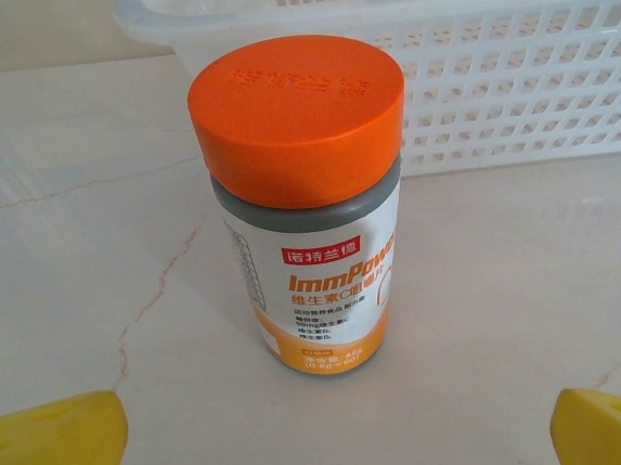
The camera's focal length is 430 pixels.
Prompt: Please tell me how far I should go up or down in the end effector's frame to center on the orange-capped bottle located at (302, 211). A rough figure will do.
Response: Move the gripper 4 centimetres up.

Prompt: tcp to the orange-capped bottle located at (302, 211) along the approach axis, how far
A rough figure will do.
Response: Close to 2 centimetres.

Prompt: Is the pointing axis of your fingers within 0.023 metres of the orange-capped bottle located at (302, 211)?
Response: no

